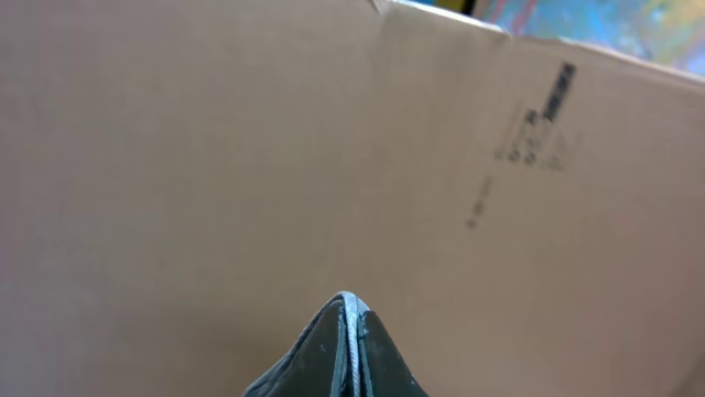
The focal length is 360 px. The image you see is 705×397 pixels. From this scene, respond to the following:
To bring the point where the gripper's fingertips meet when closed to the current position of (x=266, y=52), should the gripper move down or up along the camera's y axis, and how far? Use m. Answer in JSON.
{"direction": "up", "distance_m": 0.172}

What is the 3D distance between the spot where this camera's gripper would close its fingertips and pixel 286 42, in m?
0.31

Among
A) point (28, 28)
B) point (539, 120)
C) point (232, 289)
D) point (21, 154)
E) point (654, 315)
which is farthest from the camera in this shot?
point (654, 315)

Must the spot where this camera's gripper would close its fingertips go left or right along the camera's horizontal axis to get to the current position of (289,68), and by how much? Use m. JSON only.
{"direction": "left", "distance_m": 0.062}

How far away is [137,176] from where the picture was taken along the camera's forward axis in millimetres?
376

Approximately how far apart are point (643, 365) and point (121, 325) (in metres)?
0.90

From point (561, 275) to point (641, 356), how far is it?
0.31 m

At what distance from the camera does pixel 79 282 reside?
42.7cm

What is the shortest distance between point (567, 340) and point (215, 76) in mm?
683

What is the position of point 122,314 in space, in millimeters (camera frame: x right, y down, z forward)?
(-299, 149, 459)

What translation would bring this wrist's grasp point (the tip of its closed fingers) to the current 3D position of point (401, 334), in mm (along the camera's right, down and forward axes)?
(75, 176, 460)

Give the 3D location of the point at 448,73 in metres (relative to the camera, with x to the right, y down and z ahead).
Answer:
(0.100, -0.134, 0.377)

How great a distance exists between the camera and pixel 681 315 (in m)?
0.63

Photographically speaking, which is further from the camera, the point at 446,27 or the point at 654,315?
the point at 654,315

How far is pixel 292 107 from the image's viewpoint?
36.5 centimetres

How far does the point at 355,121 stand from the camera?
15.11 inches

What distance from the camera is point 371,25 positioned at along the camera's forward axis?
34.0cm

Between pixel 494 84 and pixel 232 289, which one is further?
pixel 232 289

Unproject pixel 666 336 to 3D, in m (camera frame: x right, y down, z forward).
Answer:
(0.577, 0.252, 0.653)

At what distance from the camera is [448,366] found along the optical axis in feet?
1.99

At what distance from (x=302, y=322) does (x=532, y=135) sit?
0.39m

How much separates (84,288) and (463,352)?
1.826 ft

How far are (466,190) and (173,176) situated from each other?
0.34 m

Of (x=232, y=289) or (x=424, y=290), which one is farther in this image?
(x=424, y=290)

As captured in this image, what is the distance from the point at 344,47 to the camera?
1.132ft

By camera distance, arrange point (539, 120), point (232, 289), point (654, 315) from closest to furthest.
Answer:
point (539, 120) < point (232, 289) < point (654, 315)

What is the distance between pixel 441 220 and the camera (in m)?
0.47
